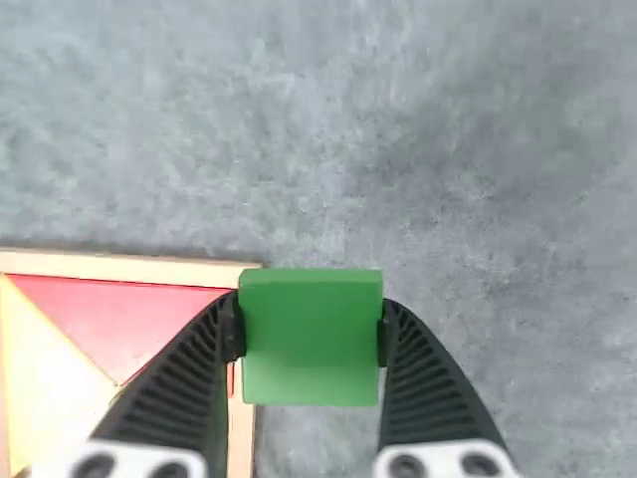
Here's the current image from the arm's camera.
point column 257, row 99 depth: 18.9 cm
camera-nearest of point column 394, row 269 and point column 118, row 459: point column 118, row 459
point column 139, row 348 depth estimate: 20.0 cm
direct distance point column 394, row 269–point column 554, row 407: 10.4 cm
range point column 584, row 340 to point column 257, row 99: 18.4 cm
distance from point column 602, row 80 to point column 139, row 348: 22.9 cm
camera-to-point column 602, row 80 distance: 18.8 cm
